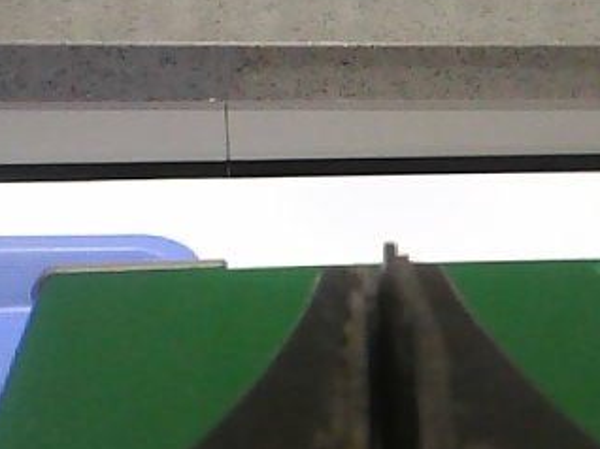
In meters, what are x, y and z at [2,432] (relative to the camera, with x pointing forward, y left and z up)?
(0.340, 0.101, -0.070)

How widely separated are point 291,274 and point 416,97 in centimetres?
20.0

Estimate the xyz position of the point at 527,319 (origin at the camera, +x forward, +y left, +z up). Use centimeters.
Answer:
(37.6, -9.2, -3.9)

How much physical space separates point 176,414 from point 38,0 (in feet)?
1.15

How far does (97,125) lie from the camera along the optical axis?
0.59 meters

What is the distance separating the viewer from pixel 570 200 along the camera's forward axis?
566 mm

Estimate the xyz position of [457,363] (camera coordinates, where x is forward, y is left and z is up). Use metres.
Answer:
(0.090, -0.015, -0.013)

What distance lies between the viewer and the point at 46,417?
1.130ft

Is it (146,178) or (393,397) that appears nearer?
(393,397)

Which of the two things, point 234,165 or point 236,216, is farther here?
point 234,165

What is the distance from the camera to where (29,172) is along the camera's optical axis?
1.988 ft

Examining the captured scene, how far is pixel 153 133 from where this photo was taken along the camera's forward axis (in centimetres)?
59.0

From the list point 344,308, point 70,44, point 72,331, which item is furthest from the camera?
point 70,44

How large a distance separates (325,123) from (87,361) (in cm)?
26.6

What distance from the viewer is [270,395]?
8.7cm

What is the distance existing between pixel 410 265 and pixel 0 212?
49.2 cm

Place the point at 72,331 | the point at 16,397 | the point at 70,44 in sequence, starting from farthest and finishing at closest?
the point at 70,44 > the point at 72,331 > the point at 16,397

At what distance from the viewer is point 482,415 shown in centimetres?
7.9

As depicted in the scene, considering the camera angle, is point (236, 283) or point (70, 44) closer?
point (236, 283)

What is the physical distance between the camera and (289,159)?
60.3 centimetres

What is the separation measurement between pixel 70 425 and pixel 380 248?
0.24 meters

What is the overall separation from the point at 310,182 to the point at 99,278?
0.705ft

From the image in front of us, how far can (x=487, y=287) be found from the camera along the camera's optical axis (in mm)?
393
